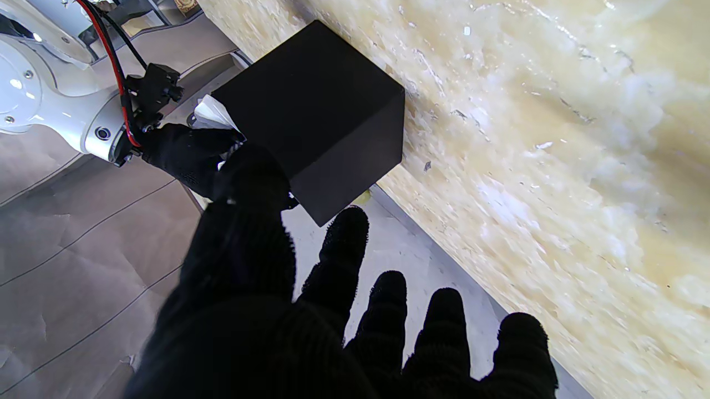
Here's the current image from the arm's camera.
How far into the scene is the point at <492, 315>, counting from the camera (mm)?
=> Approximately 561 millimeters.
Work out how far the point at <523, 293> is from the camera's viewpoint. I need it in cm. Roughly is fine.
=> Approximately 39 centimeters.
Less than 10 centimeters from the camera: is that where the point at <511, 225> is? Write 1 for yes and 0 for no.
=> 0
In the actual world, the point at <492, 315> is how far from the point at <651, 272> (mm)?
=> Approximately 401 millimeters.
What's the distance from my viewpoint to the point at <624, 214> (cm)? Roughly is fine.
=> Approximately 19 centimeters.
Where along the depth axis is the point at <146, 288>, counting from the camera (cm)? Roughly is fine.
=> Approximately 60 centimeters.
